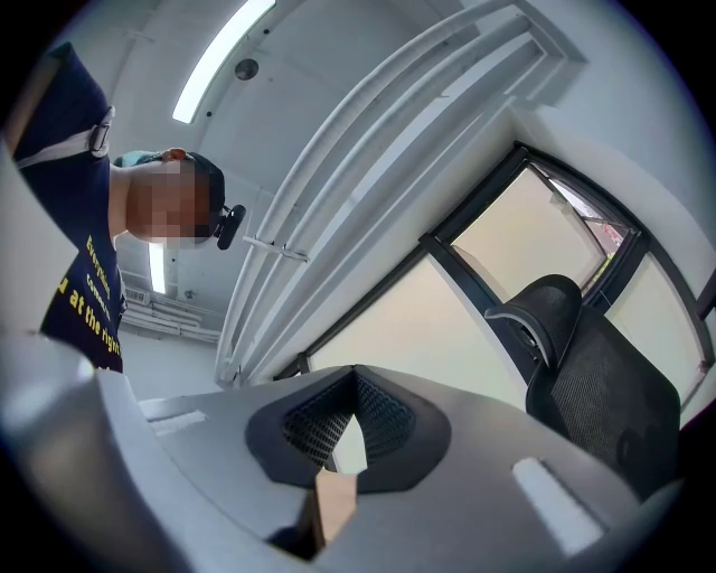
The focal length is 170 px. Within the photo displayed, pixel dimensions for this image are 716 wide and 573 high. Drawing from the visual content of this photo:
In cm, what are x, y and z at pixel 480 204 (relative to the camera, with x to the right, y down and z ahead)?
(71.6, -47.4, 81.1)

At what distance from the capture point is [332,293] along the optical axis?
1.14 meters

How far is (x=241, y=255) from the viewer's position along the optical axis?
2.16m

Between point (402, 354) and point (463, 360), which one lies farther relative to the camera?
point (402, 354)

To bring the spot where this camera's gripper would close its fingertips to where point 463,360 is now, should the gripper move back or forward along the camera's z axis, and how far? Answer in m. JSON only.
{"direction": "forward", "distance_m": 0.672}

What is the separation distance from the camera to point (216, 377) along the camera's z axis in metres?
2.12

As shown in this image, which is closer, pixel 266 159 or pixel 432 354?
pixel 432 354

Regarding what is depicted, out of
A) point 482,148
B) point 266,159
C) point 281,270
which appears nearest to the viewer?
point 482,148

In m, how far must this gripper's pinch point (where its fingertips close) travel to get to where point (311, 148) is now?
0.90

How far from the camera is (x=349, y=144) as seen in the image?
134.0 cm

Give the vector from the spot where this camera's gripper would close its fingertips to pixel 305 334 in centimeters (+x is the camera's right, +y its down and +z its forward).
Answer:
(-45.6, 38.2, 133.8)

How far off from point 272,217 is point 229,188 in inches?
53.84

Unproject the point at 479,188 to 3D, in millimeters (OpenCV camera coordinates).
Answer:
(724, -577, 805)

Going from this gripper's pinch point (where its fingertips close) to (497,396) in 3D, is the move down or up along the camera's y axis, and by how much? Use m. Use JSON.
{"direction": "down", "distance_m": 0.495}

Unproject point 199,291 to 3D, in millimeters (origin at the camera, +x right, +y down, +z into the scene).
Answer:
(-2757, 110, 2325)

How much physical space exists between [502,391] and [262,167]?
2624mm

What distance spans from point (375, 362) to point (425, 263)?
0.78m

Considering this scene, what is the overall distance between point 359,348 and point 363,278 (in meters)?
0.58

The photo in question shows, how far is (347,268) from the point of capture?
1077mm

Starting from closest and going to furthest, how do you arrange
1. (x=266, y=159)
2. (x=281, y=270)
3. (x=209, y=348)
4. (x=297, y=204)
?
(x=281, y=270)
(x=266, y=159)
(x=297, y=204)
(x=209, y=348)

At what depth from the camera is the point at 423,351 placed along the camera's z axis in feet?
3.13

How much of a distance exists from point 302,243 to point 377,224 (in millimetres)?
476

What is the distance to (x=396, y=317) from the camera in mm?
1148

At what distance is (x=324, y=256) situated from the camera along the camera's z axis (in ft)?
3.89

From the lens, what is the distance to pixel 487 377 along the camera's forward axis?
0.67m

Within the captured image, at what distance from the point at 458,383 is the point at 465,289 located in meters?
0.51

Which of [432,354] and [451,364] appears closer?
[451,364]
